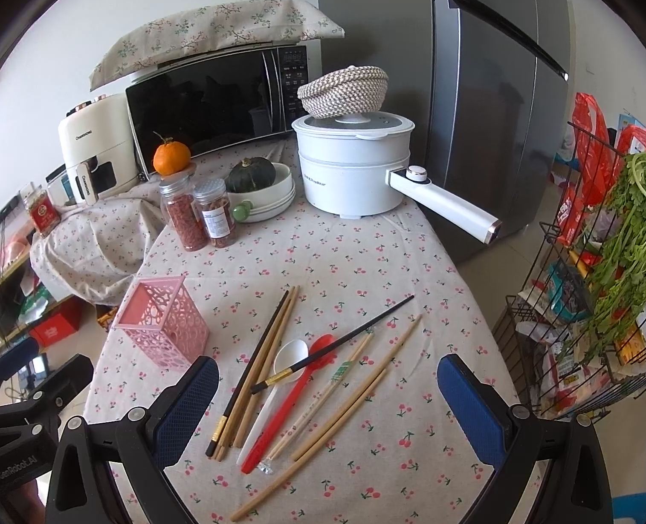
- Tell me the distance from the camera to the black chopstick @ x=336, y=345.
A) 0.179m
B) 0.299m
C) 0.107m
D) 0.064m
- B
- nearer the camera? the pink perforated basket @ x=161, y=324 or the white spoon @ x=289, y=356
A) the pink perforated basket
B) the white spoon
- A
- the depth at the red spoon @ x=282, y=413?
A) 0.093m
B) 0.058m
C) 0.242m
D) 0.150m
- C
